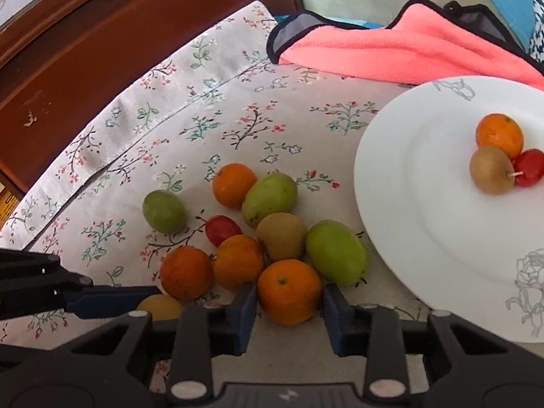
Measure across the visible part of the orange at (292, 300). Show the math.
True size ≈ 3.0 cm
Endpoints: (281, 260), (299, 324)
Size in pixels = sqrt((299 - 281)^2 + (324 - 260)^2) = 66 px
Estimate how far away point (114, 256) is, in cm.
22.6
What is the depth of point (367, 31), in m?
0.261
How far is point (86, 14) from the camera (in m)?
0.245
